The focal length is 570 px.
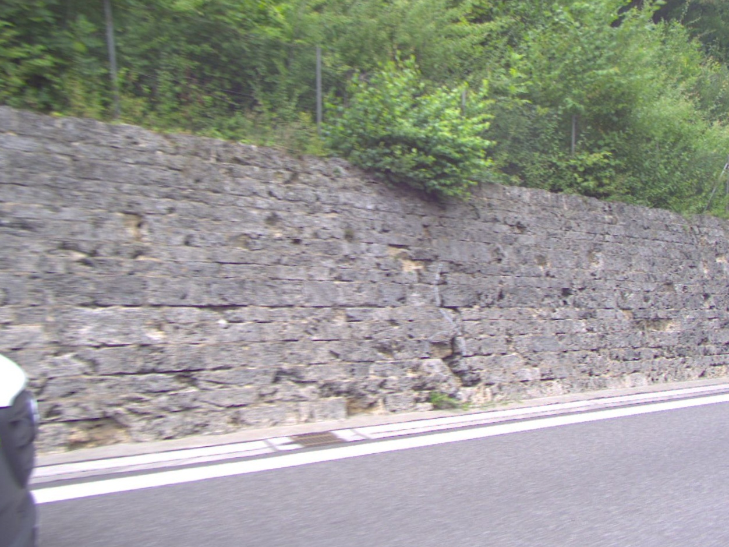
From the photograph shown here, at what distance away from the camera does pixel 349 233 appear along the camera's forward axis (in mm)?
7232

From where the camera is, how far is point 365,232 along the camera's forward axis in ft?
24.3

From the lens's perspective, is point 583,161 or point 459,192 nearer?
point 459,192

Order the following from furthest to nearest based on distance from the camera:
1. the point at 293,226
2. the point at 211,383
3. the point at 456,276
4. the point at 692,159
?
the point at 692,159 > the point at 456,276 > the point at 293,226 > the point at 211,383

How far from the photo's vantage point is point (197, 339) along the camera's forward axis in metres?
5.84

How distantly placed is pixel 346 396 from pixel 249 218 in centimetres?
229

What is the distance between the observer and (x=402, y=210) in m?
7.84

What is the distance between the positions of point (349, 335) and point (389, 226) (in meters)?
1.60

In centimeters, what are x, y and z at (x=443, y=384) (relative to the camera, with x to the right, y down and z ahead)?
(101, 138, 741)

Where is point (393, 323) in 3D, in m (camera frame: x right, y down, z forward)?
(0.36, 0.60, 7.26)

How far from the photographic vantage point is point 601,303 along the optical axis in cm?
968

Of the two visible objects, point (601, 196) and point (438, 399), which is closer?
point (438, 399)

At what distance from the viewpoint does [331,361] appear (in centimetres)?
659

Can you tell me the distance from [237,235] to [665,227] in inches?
346

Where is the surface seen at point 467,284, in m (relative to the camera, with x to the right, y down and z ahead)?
(1.44, 0.15, 8.10)

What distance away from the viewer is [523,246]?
8935 millimetres

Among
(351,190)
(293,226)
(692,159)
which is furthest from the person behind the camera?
(692,159)

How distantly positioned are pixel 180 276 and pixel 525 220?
18.2 ft

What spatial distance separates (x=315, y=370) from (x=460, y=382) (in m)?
2.20

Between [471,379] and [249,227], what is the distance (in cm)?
354

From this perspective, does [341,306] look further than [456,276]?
No

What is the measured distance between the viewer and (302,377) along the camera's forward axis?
639 cm

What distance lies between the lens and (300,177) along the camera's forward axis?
7073mm
